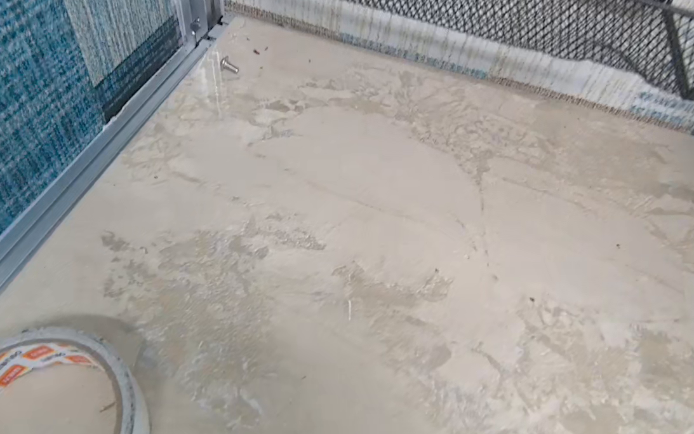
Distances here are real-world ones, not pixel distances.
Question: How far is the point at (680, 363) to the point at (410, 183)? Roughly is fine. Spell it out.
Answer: Nineteen centimetres.

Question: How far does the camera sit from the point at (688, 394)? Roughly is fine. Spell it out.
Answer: Twenty-four centimetres.

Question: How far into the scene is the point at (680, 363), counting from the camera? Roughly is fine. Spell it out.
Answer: Twenty-five centimetres.

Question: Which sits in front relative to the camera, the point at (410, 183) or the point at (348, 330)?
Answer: The point at (348, 330).

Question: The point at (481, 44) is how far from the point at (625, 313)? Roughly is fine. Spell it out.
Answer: Twenty-seven centimetres.

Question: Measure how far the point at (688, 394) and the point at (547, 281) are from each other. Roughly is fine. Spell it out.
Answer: Nine centimetres.

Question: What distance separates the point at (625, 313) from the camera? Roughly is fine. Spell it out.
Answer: Twenty-seven centimetres.

